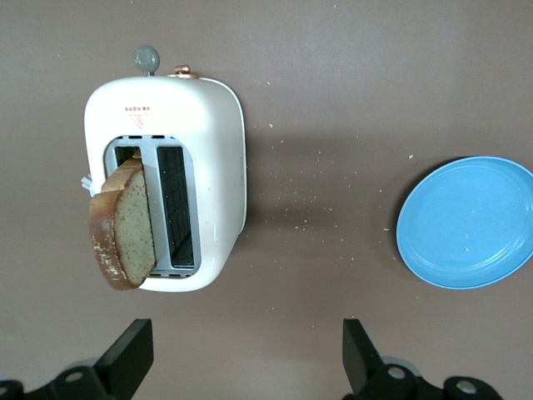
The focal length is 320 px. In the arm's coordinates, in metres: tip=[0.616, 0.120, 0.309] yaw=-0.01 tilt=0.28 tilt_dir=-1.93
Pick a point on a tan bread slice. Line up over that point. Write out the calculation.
Tan bread slice: at (119, 214)
Where the gripper would land: (282, 170)
Gap right in the image ≈ -0.120 m
Gap up in the image ≈ 0.019 m, ignoring height (the point only appears below the landing spot because of the viewpoint)
Image right, in the arm's axes = (cos(yaw), sin(yaw)) = (cos(-0.01), sin(-0.01)) = (1.000, -0.010)
Image up, in the arm's axes = (-sin(yaw), cos(yaw)) = (0.010, 1.000)
Move = gap right · image right + gap up · image up = -0.120 · (1.000, -0.010) + 0.019 · (0.010, 1.000) = (-0.120, 0.020) m
New position = tip + move = (0.616, 0.120) + (-0.120, 0.020) = (0.496, 0.140) m
Length of the move = √((-0.120)² + 0.020²) = 0.122 m
Lined up to begin with (within 0.02 m)? 0.122 ≥ 0.02, so no
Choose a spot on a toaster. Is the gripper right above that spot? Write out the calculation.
Toaster: at (180, 117)
Where the gripper would land: (282, 170)
Gap right in the image ≈ -0.082 m
Gap up in the image ≈ 0.090 m
Image right, in the arm's axes = (cos(yaw), sin(yaw)) = (cos(-0.01), sin(-0.01)) = (1.000, -0.010)
Image up, in the arm's axes = (-sin(yaw), cos(yaw)) = (0.010, 1.000)
Move = gap right · image right + gap up · image up = -0.082 · (1.000, -0.010) + 0.090 · (0.010, 1.000) = (-0.081, 0.091) m
New position = tip + move = (0.616, 0.120) + (-0.081, 0.091) = (0.535, 0.211) m
Length of the move = √((-0.081)² + 0.091²) = 0.122 m
Lined up (within 0.02 m)? 0.122 ≥ 0.02, so no
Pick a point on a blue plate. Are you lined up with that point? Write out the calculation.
Blue plate: at (465, 228)
Where the gripper would land: (282, 170)
Gap right in the image ≈ 0.264 m
Gap up in the image ≈ -0.085 m
Image right, in the arm's axes = (cos(yaw), sin(yaw)) = (cos(-0.01), sin(-0.01)) = (1.000, -0.010)
Image up, in the arm's axes = (-sin(yaw), cos(yaw)) = (0.010, 1.000)
Move = gap right · image right + gap up · image up = 0.264 · (1.000, -0.010) + (-0.085) · (0.010, 1.000) = (0.263, -0.088) m
New position = tip + move = (0.616, 0.120) + (0.263, -0.088) = (0.879, 0.032) m
Length of the move = √(0.263² + (-0.088)²) = 0.277 m
Lined up (within 0.02 m)? 0.277 ≥ 0.02, so no
